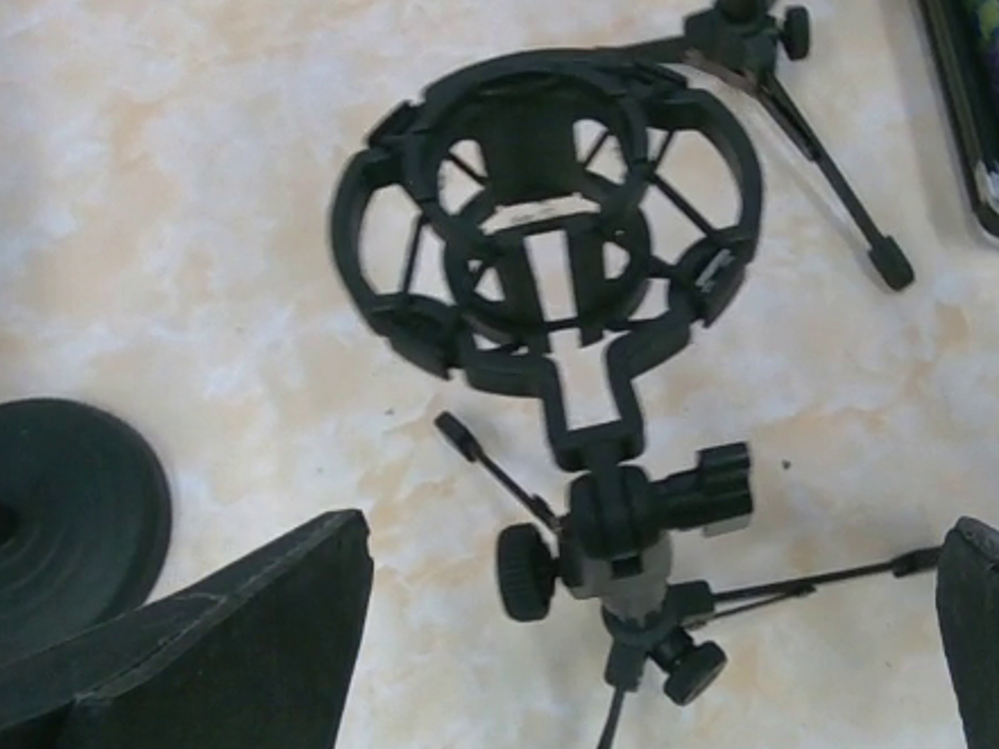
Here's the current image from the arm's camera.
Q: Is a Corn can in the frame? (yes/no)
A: no
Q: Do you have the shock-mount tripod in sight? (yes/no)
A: yes
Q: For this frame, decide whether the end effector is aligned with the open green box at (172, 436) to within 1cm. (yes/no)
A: This photo doesn't show any open green box.
